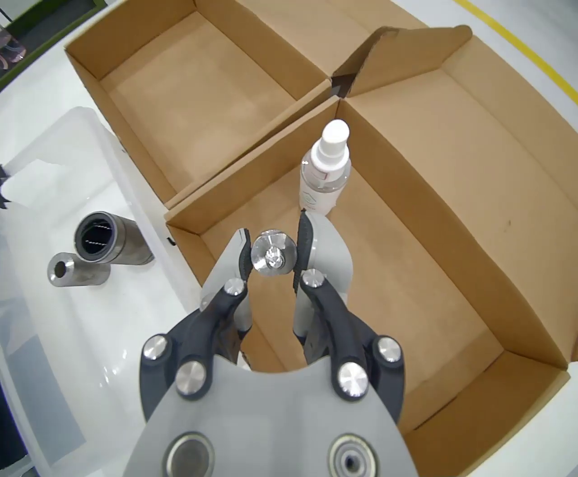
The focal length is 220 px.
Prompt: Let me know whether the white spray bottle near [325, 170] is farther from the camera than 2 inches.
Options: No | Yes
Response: Yes

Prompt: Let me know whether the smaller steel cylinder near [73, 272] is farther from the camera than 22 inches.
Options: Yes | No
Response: No

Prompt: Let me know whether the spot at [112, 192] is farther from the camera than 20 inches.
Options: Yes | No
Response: No

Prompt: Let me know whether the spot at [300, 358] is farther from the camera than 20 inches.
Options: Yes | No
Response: No

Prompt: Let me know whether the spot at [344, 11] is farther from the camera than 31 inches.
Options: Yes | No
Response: No

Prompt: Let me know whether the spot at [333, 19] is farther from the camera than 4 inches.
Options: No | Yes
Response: Yes

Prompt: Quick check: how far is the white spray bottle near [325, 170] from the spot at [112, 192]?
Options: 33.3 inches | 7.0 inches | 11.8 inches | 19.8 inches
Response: 11.8 inches

